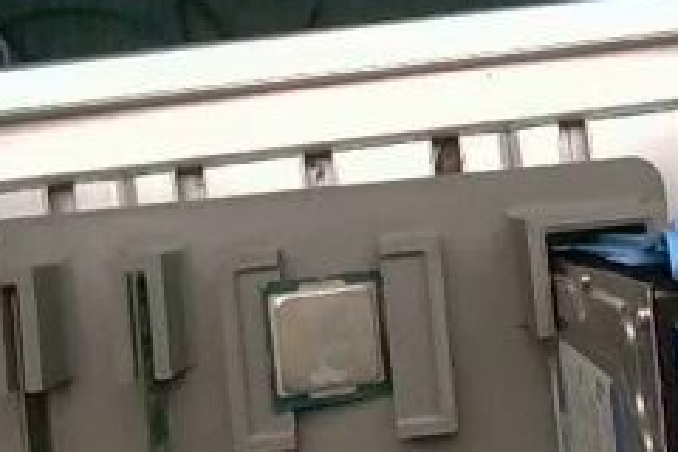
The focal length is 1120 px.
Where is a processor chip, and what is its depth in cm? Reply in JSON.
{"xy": [326, 331], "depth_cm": 32.8}
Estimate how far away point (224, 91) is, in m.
0.348
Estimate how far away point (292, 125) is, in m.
0.349
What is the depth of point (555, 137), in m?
0.351
